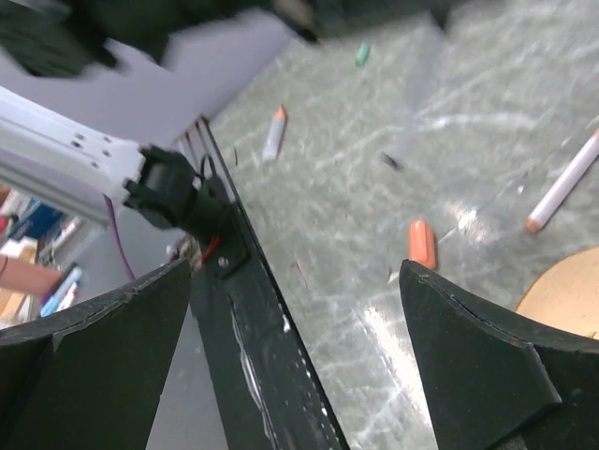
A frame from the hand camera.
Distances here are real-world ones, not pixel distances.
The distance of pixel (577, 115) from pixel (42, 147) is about 0.52m.
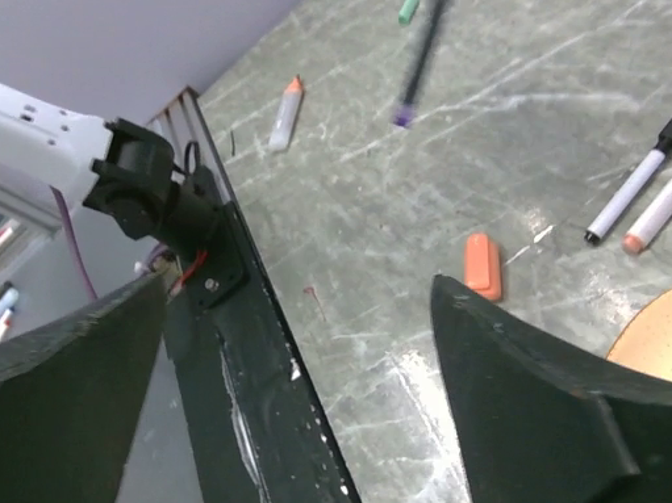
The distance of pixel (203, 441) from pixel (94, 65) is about 0.52m.
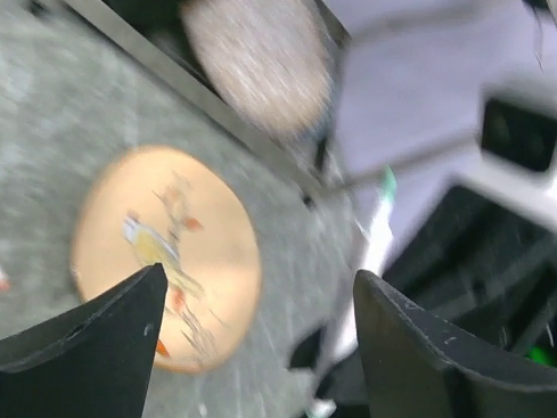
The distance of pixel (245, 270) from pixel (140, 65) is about 0.24m.
